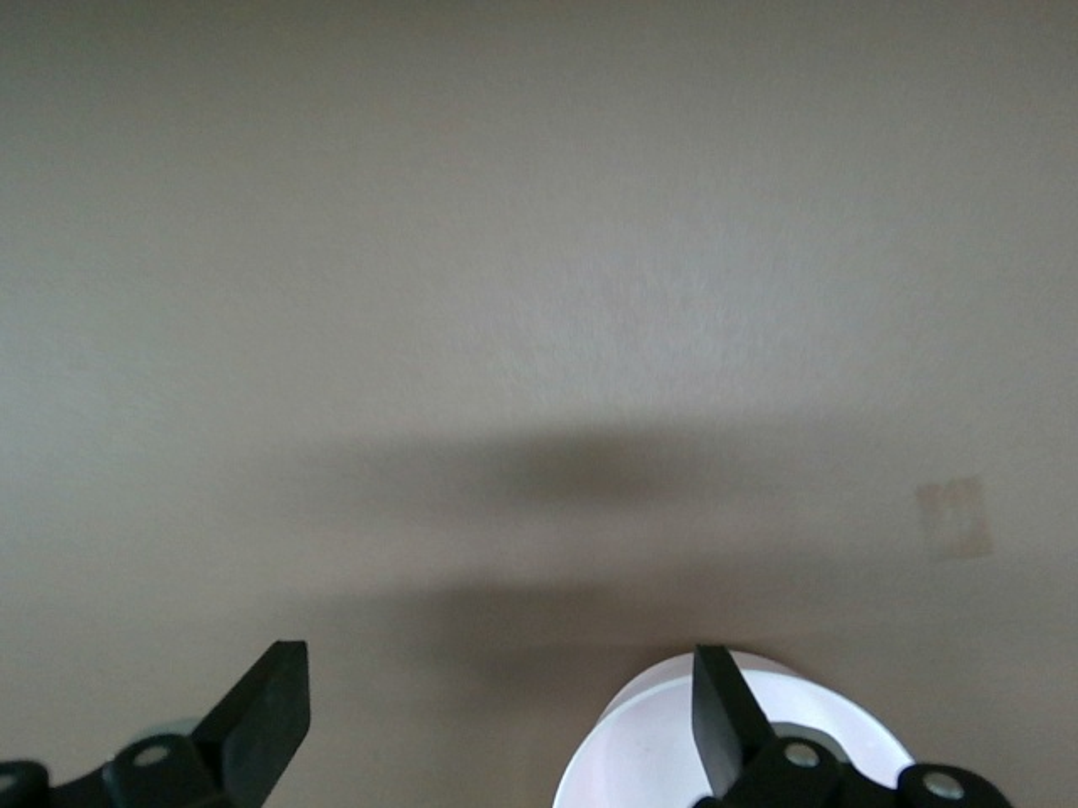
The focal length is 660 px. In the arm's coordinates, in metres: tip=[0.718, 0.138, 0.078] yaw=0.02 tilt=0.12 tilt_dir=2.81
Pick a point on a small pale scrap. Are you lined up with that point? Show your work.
Small pale scrap: pixel (952, 505)
Spot straight below the gripper: (545, 560)
Offset right in the image ≈ 0.150 m
Offset up in the image ≈ 0.021 m
Image right, in the arm's axes = (cos(yaw), sin(yaw)) = (cos(0.02), sin(0.02)) = (1.000, 0.020)
Image up, in the arm's axes = (-sin(yaw), cos(yaw)) = (-0.020, 1.000)
Move = offset right × image right + offset up × image up = 0.150 × (1.000, 0.020) + 0.021 × (-0.020, 1.000) = (0.150, 0.024) m
Target = tip + move = (0.718, 0.138) + (0.150, 0.024) = (0.868, 0.162) m
Distance to move = √(0.150² + 0.024²) = 0.152 m
Lined up (within 0.02 m)? 0.152 ≥ 0.02, so no
